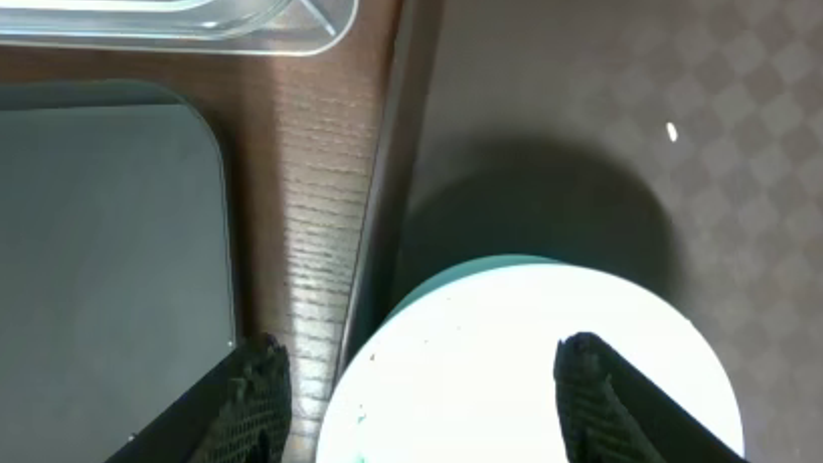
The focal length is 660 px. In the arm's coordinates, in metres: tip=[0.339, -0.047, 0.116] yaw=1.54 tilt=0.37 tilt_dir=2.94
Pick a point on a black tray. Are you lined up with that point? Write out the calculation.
Black tray: at (723, 101)
Going straight down, the gripper lands at: (389, 202)
Gap right in the image ≈ 0.112 m
Gap up in the image ≈ 0.034 m
Image right, in the arm's axes = (cos(yaw), sin(yaw)) = (cos(1.54), sin(1.54)) = (0.031, 1.000)
Image up, in the arm's axes = (-sin(yaw), cos(yaw)) = (-1.000, 0.031)
Move = gap right · image right + gap up · image up = 0.112 · (0.031, 1.000) + 0.034 · (-1.000, 0.031) = (-0.031, 0.113) m
Target = tip + move = (0.339, -0.047) + (-0.031, 0.113) = (0.308, 0.066) m
Length of the move = √((-0.031)² + 0.113²) = 0.117 m
Lined up (within 0.02 m)? 0.117 ≥ 0.02, so no
